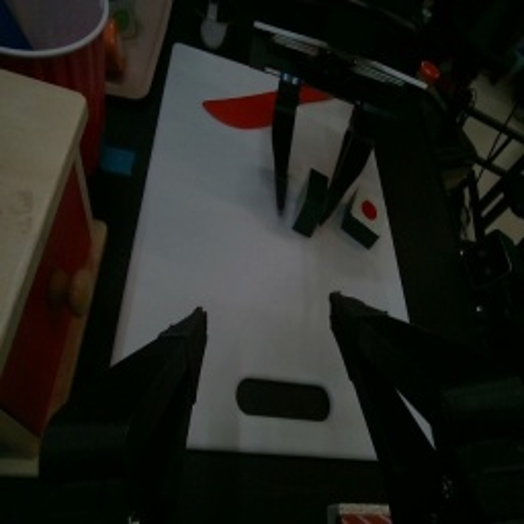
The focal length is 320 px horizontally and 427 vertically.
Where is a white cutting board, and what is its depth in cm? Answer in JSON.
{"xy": [211, 236], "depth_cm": 31.6}
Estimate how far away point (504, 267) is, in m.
0.35
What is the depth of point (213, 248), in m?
0.31
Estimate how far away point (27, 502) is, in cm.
20.5
